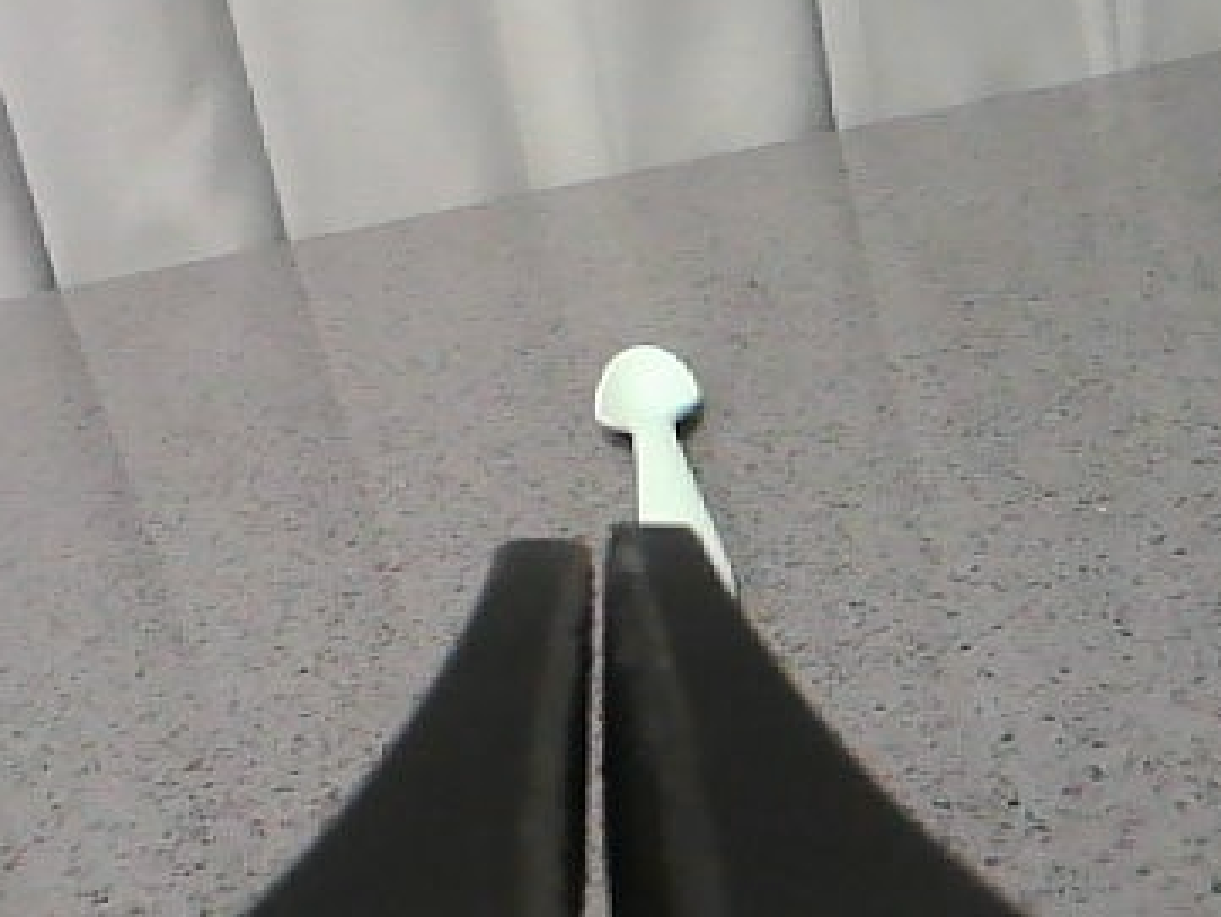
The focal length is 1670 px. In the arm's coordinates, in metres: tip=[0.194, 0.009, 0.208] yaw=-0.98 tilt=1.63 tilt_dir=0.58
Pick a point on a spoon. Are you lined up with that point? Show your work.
Spoon: pixel (647, 394)
Going straight down, the gripper lands: below the image
Error right in the image ≈ -0.003 m
Error up in the image ≈ 0.364 m
Image right, in the arm's axes = (cos(yaw), sin(yaw)) = (cos(-0.98), sin(-0.98)) = (0.557, -0.830)
Image up, in the arm's axes = (-sin(yaw), cos(yaw)) = (0.830, 0.557)
Move = error right × image right + error up × image up = -0.003 × (0.557, -0.830) + 0.364 × (0.830, 0.557) = (0.300, 0.205) m
Goal = tip + move = (0.194, 0.009) + (0.300, 0.205) = (0.494, 0.214) m
Distance to move = √(0.300² + 0.205²) = 0.363 m
Lined up (within 0.02 m)? 0.363 ≥ 0.02, so no
